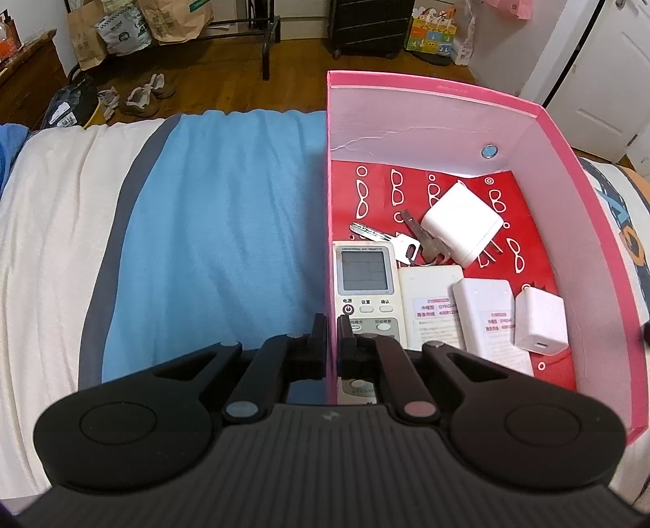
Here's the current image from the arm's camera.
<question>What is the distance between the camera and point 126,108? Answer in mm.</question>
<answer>877 mm</answer>
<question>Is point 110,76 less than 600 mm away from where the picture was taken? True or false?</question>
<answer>false</answer>
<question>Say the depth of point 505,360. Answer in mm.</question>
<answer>175 mm</answer>
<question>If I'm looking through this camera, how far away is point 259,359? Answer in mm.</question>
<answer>82 mm</answer>
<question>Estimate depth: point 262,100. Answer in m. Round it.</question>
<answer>0.99 m</answer>
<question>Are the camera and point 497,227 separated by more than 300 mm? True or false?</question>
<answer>false</answer>
